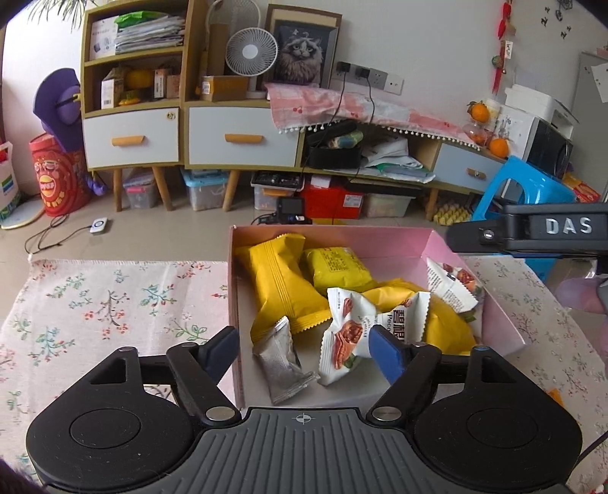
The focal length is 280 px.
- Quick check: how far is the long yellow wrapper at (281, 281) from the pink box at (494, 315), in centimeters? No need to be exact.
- Approx. 21 cm.
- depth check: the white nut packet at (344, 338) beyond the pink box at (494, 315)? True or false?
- False.
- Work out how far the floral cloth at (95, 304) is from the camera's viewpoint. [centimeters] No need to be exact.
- Approx. 22 cm.
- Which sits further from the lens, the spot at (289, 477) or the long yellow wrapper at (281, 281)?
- The long yellow wrapper at (281, 281).
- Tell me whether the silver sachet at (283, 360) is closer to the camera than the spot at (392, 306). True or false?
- True.
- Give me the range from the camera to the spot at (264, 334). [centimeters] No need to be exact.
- Approx. 21 cm.
